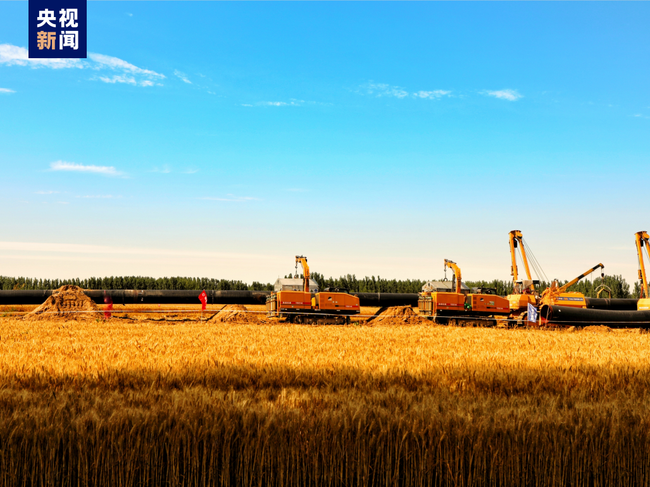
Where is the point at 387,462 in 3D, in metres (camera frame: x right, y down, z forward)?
(0.66, 2.32, 5.49)

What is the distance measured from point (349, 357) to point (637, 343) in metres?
14.0

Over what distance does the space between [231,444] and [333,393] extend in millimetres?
2766

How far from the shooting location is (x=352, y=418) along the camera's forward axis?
5807 mm

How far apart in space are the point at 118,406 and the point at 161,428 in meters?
1.32

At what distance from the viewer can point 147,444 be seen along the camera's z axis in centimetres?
538

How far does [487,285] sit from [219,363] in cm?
6261

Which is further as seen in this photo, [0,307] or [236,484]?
[0,307]

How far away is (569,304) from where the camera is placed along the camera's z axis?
35154 millimetres

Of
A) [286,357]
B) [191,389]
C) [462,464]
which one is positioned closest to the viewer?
[462,464]

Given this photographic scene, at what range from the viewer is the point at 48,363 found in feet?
36.6

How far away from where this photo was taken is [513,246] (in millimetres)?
41561

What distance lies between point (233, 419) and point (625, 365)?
10.0 m

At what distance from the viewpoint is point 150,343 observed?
17.5 meters

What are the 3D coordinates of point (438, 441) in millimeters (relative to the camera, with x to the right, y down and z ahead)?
(1213, 2113, 5508)

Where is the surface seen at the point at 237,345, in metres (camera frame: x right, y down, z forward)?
(-2.89, 3.35, 17.18)

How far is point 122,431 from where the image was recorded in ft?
18.2

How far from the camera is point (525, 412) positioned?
623cm

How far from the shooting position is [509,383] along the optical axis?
934cm

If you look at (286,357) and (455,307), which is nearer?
(286,357)

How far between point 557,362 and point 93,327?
22.9 m

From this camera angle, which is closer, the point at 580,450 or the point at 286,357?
the point at 580,450

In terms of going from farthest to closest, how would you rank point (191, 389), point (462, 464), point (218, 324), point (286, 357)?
point (218, 324)
point (286, 357)
point (191, 389)
point (462, 464)
